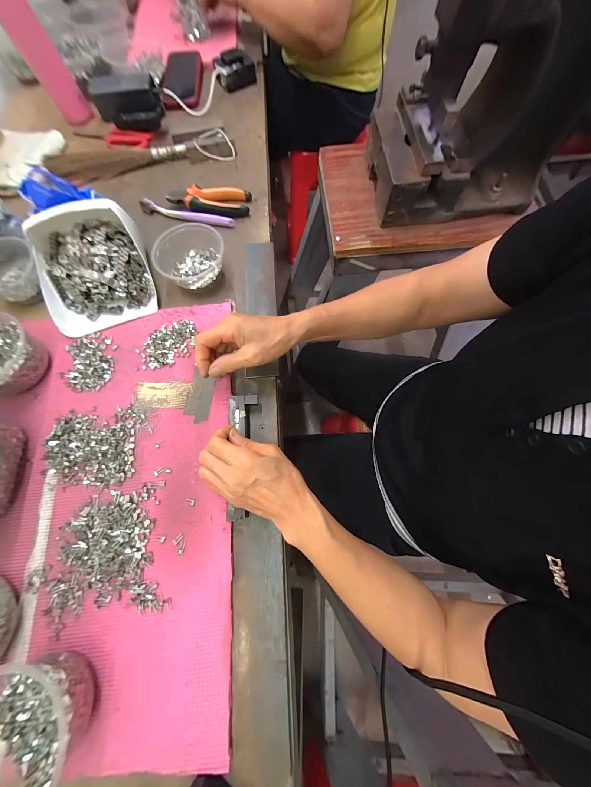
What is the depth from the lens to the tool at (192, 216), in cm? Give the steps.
Opposite edges: (140, 204), (234, 226)
Real size parallel to the image plane ≈ 17.6 cm
Size in pixels = √((234 − 140)² + (226 − 204)²) = 97 px
Focal length ≈ 250 px
Distance = focal length × real size ÷ size in pixels = 250 × 17.6 ÷ 97 = 45.4 cm
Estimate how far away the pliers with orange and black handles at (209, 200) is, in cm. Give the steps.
Opposite edges: (166, 195), (249, 208)
Real size parallel to the image plane ≈ 15.3 cm
Size in pixels = √((249 − 166)² + (208 − 195)²) = 84 px
Distance = focal length × real size ÷ size in pixels = 250 × 15.3 ÷ 84 = 45.5 cm
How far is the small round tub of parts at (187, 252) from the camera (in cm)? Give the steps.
Opposite edges: (150, 256), (223, 256)
Real size parallel to the image plane ≈ 11.5 cm
Size in pixels = 223 − 150 = 73 px
Distance = focal length × real size ÷ size in pixels = 250 × 11.5 ÷ 73 = 39.4 cm
